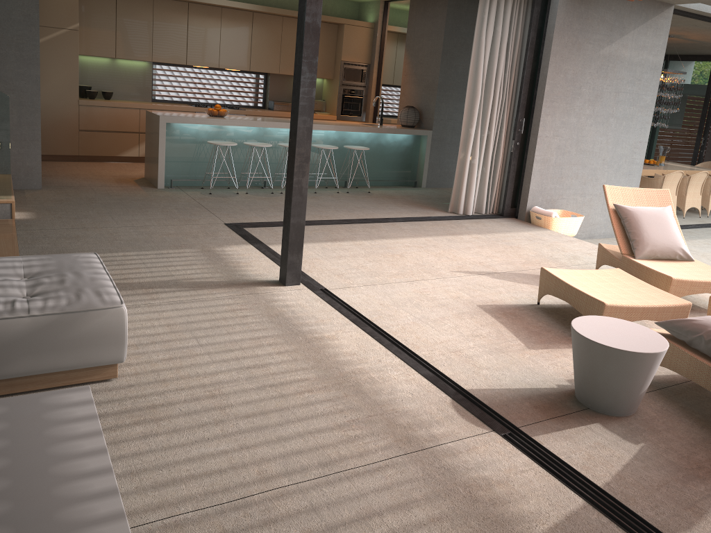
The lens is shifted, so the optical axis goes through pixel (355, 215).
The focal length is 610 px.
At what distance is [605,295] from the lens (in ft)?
13.7

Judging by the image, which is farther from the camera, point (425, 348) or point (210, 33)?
point (210, 33)

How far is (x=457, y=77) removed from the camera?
950 cm

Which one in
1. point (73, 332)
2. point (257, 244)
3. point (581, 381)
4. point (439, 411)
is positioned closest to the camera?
point (73, 332)

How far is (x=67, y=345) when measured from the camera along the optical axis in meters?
2.77

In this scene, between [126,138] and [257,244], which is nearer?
[257,244]

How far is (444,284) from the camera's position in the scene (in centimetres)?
498

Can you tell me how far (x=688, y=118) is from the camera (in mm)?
15236

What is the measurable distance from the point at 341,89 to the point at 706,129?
968 centimetres

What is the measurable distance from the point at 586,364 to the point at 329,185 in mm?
6198

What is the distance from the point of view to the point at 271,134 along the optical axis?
27.5 ft

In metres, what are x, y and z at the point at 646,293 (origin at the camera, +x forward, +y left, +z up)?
(4.34, -2.06, -0.55)

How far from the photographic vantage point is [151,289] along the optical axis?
13.8ft

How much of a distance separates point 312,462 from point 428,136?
746cm

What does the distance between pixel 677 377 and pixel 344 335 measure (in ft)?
6.59

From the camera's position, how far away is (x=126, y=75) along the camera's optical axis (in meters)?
9.62

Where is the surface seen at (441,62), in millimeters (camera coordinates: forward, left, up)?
(9291, -1309, 2316)

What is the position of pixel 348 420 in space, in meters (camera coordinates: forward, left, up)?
(2.81, 0.03, -0.94)

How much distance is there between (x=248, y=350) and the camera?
343cm

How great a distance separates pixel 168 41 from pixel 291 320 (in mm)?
6921

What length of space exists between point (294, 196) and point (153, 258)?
1.35 m

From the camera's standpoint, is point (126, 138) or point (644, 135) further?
point (126, 138)

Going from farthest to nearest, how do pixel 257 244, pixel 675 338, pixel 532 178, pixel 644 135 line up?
pixel 644 135 > pixel 532 178 > pixel 257 244 > pixel 675 338
